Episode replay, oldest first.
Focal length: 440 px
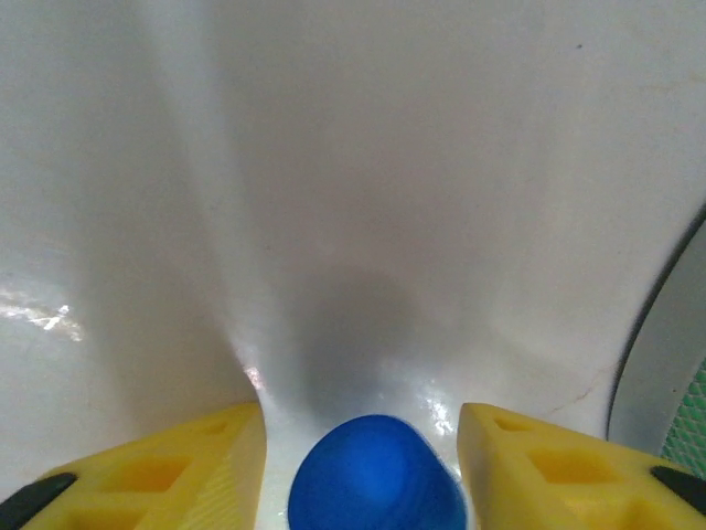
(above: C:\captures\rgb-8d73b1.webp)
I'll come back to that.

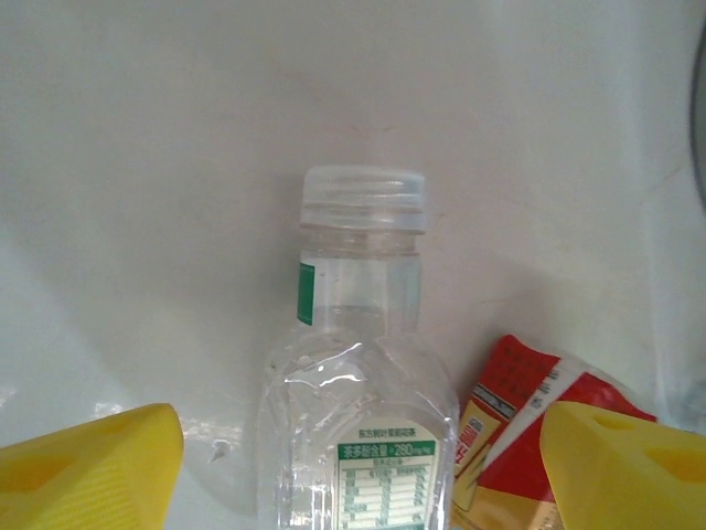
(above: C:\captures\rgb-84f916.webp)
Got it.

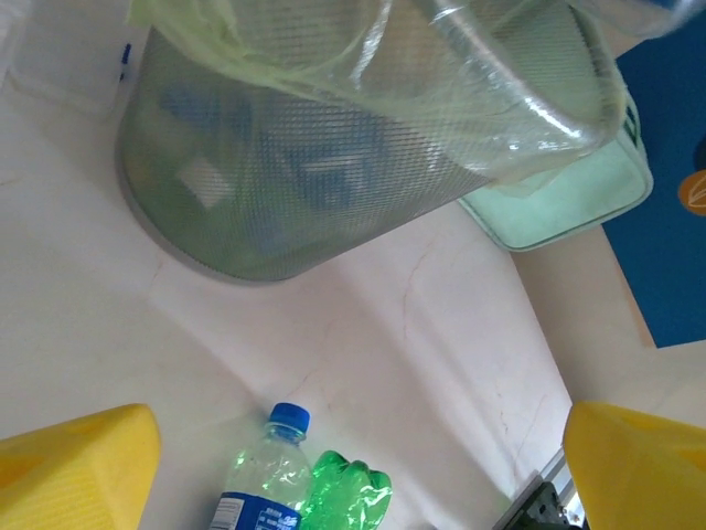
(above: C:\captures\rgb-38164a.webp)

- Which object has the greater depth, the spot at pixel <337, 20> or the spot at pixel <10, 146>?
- the spot at pixel <10, 146>
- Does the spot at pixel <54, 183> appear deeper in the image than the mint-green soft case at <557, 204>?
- no
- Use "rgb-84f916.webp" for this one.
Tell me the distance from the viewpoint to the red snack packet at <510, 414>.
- 0.160 metres
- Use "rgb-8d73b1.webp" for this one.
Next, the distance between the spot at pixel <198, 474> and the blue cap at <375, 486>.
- 0.028 metres
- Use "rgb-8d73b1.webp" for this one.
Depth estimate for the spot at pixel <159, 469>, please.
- 0.071 metres
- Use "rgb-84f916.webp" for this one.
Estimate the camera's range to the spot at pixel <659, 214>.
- 0.223 metres
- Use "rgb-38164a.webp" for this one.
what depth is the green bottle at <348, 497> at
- 0.302 metres
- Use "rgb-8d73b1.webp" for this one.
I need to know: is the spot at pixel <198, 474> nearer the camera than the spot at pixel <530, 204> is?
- yes
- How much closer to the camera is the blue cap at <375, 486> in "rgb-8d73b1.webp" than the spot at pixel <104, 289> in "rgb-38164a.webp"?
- 0.232 metres
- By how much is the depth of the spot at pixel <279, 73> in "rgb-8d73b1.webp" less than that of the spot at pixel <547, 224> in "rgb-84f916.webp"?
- 0.137 metres
